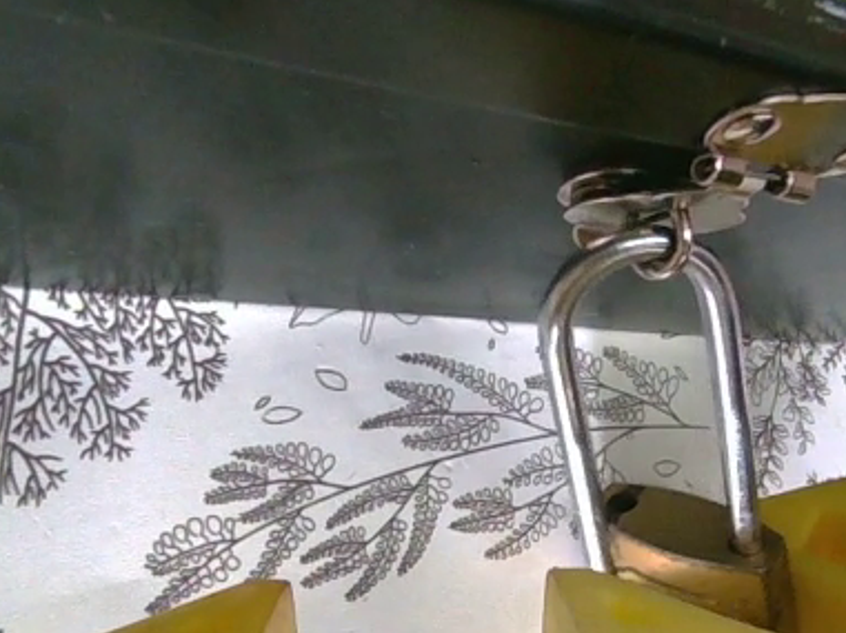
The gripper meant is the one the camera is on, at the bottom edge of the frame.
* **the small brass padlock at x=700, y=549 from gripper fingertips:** 52 mm
